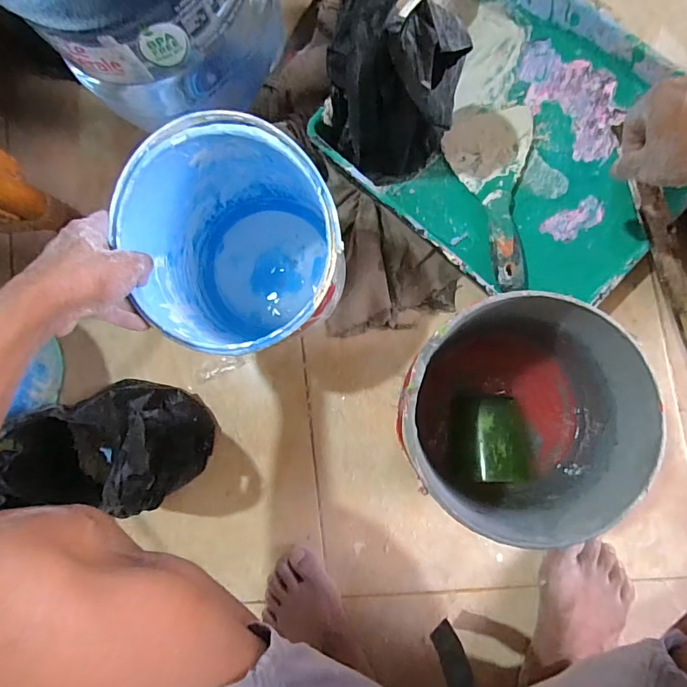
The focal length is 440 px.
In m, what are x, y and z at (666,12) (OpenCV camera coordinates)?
(0.369, -0.378, 0.506)

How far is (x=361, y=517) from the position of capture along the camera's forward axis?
500 mm

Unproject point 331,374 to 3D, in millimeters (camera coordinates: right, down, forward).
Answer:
(-14, 38, 531)

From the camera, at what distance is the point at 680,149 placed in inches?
10.96

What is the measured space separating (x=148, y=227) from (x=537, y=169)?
1.326ft

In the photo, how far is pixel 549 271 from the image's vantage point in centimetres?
47.5

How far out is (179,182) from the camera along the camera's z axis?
409 mm

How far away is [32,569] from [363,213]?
0.443 metres

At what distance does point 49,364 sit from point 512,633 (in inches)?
24.33

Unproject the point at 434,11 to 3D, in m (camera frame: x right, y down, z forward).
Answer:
(0.068, -0.245, 0.331)

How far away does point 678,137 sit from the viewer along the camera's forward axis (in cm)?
27.8

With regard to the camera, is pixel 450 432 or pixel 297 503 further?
pixel 297 503

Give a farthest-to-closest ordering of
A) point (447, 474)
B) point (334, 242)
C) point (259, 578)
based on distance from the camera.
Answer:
point (259, 578)
point (447, 474)
point (334, 242)

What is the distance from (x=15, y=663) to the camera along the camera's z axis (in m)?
0.185

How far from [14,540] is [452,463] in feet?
1.215

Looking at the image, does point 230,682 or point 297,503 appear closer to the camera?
point 230,682

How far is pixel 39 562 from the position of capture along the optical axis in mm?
206

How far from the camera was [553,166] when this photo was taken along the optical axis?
0.479m

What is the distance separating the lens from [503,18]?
0.512 meters

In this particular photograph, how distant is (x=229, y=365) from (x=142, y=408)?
0.109 m

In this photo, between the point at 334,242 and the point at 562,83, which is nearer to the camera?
the point at 334,242

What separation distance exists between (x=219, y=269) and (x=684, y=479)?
0.560 metres

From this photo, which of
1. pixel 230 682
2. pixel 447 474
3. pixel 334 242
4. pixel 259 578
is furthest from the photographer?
pixel 259 578
